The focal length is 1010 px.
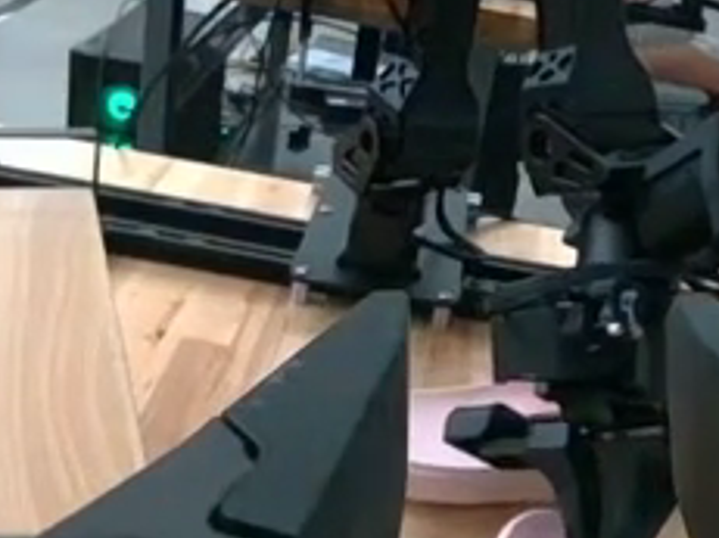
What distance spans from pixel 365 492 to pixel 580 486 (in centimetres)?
39.6

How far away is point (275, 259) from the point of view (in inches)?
30.95

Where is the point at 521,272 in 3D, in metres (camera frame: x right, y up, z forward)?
(0.127, -0.001, 0.778)

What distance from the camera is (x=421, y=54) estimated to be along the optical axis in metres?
0.684

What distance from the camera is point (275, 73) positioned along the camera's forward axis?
250.4 cm

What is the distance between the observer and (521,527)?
50.6 centimetres

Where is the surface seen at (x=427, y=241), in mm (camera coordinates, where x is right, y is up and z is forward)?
(54, 23, 773)

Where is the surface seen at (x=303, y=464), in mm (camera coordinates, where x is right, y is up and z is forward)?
(-4, -13, 71)

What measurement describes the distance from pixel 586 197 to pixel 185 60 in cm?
162.0

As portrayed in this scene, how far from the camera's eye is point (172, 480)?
0.070 m

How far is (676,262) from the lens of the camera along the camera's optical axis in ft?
1.564

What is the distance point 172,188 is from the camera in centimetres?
88.2

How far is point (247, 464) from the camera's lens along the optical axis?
0.234ft

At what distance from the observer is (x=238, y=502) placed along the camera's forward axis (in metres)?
0.066

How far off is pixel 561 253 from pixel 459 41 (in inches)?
8.13

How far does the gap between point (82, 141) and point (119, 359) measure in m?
0.552
